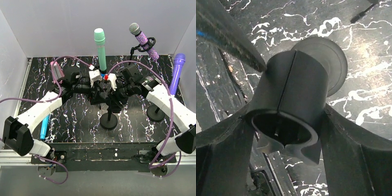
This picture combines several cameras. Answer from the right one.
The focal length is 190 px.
**Figure out the distance from the fingertips to the clip at (293, 83). A rough figure will do. Spell it out.**
Five centimetres.

